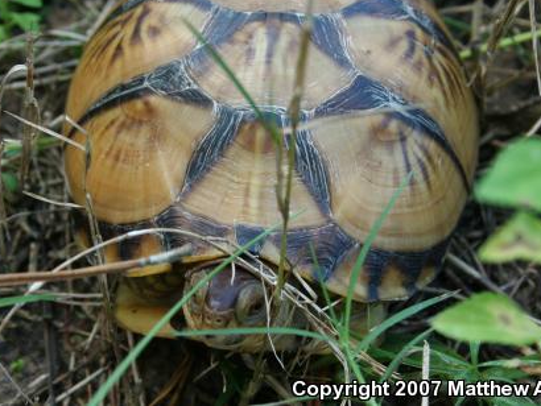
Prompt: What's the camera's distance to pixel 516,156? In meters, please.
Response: 0.243

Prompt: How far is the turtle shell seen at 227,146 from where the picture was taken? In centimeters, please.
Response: 37.1

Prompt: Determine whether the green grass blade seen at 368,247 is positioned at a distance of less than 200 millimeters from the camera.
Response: No.

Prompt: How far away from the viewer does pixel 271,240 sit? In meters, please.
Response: 0.361

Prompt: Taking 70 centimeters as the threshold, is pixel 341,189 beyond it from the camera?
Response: No.

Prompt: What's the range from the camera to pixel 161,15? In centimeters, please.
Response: 41.1

